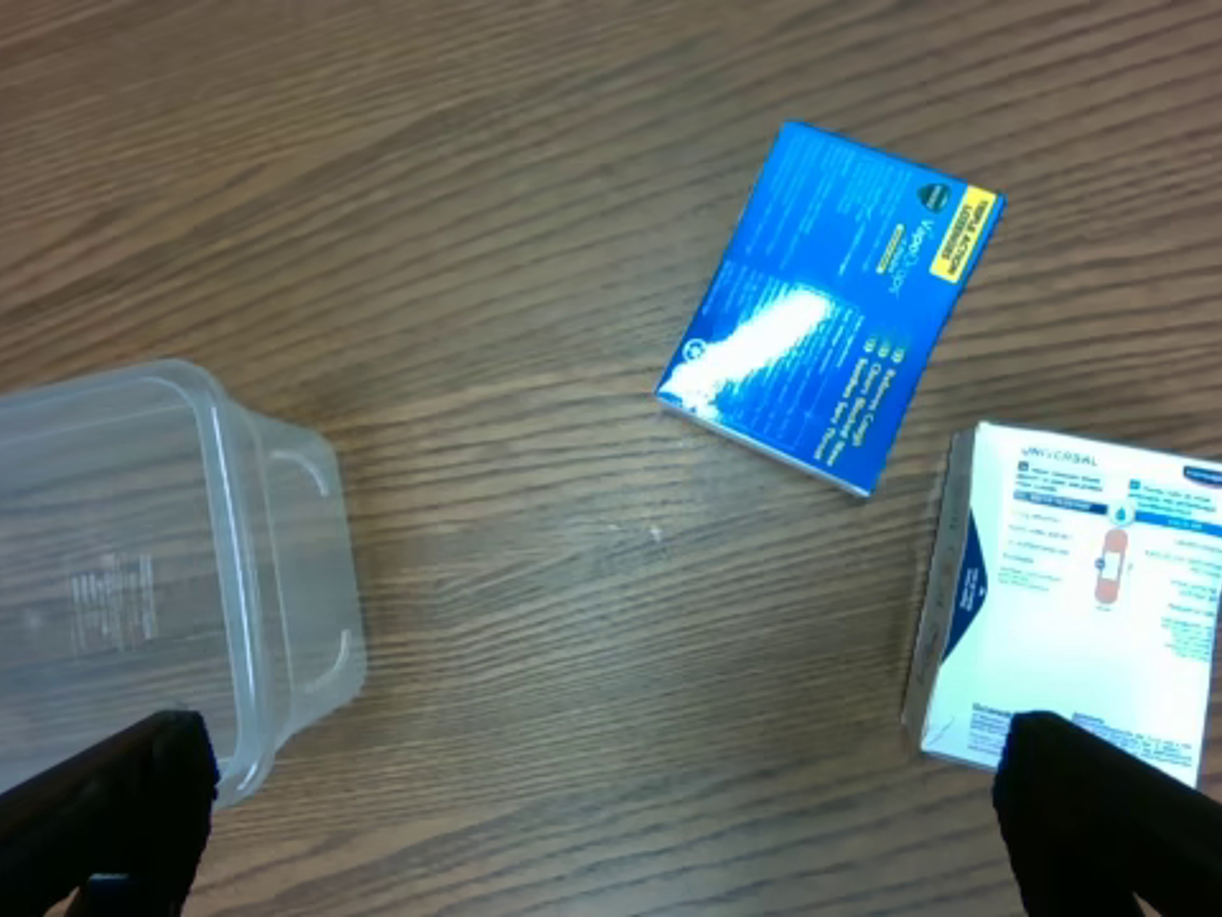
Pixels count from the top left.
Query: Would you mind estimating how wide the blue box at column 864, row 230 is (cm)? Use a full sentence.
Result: For the blue box at column 864, row 230, the width is 8 centimeters.
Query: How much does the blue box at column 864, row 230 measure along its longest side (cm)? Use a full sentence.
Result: The longest measurement of the blue box at column 864, row 230 is around 11 centimeters.
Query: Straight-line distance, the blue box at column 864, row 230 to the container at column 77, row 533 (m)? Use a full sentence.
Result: The 3D distance between the blue box at column 864, row 230 and the container at column 77, row 533 comes to 0.35 meters.
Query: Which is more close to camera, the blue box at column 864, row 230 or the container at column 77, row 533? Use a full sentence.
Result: Between the blue box at column 864, row 230 and the container at column 77, row 533, the one that comes first in depth is the blue box.
